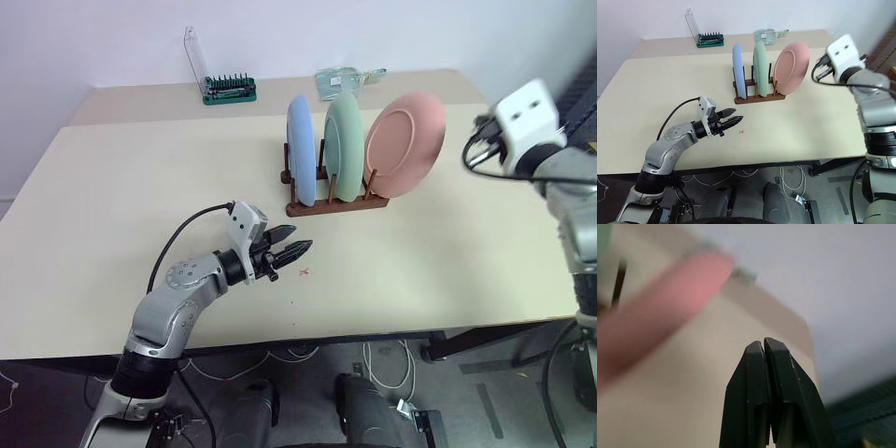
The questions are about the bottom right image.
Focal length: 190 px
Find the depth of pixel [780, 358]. Around 0.072m.
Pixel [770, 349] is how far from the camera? It's roughly 0.078m from the lens.
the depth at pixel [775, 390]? That's 0.067m.
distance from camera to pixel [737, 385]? Roughly 0.067m from the viewpoint.
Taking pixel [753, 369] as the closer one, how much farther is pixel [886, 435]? by 0.754m
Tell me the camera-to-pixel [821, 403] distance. 0.062m, roughly.
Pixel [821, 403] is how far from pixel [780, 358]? Best guess: 0.021m.
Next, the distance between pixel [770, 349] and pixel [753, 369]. Around 0.014m, point to point.
